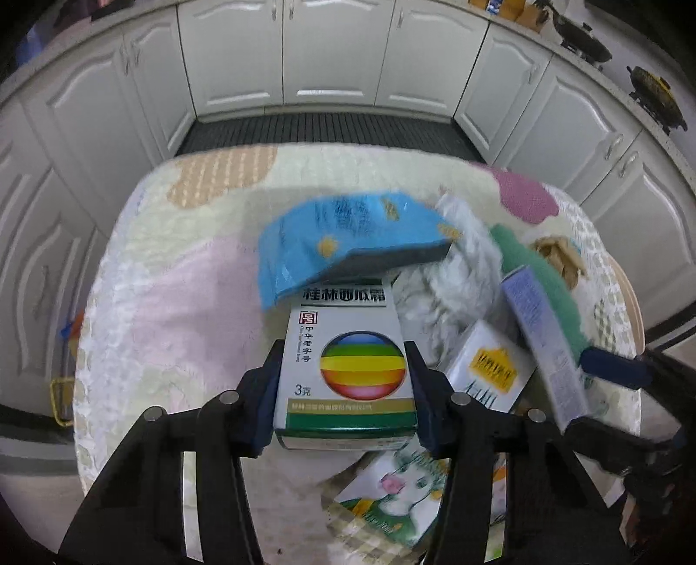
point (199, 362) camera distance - 5.6 inches.
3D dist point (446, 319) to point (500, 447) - 3.8 inches.
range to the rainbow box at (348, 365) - 4.0 inches.
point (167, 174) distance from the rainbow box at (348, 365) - 9.8 inches.
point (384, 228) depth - 5.8 inches.
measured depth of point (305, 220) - 6.0 inches.
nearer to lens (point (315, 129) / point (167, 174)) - Point (167, 174).
